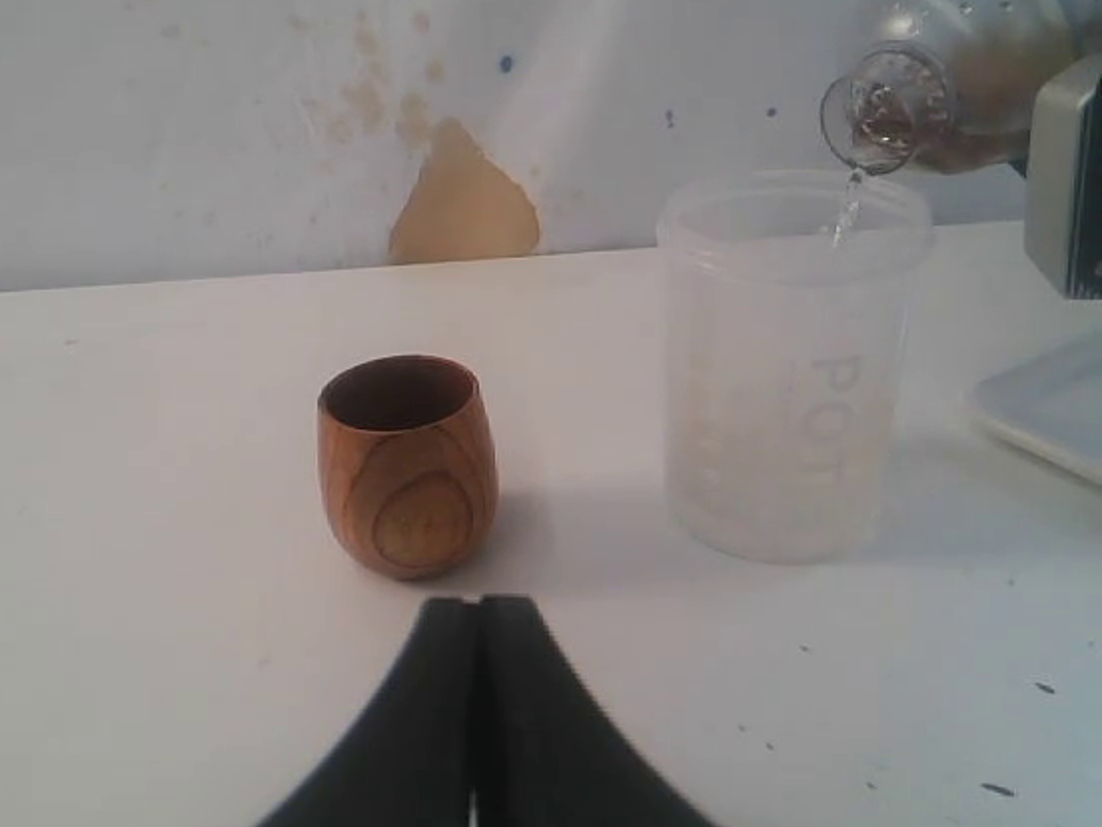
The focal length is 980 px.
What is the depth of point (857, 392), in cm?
36.9
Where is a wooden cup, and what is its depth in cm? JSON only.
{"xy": [376, 484], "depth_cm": 37.6}
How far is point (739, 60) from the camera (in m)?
0.676
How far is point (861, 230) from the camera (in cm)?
38.8
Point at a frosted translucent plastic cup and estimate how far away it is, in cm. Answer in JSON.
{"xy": [785, 318], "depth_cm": 35.0}
